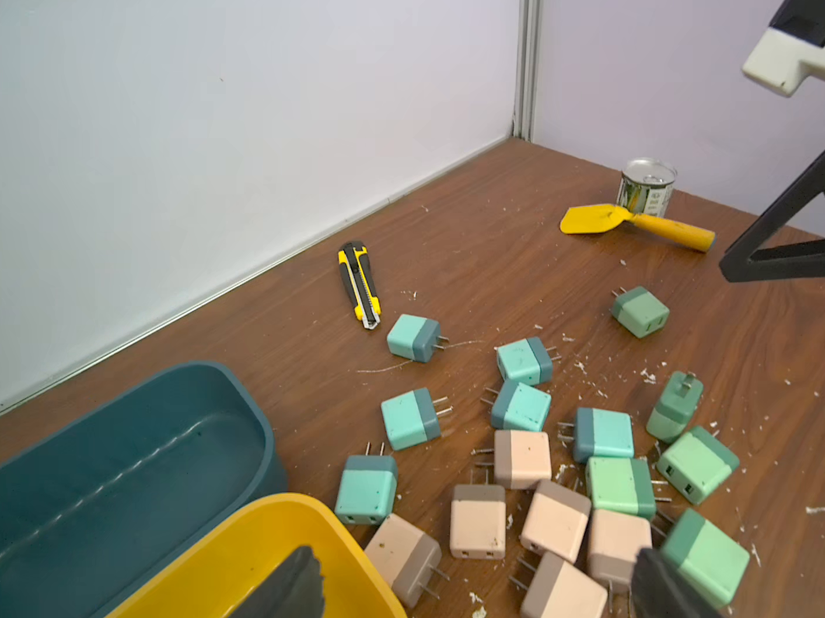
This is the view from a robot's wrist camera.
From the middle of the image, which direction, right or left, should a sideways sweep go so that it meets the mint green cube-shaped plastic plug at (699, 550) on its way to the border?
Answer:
Right.
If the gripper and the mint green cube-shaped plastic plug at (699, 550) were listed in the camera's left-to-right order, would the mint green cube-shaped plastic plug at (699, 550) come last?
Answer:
Yes.
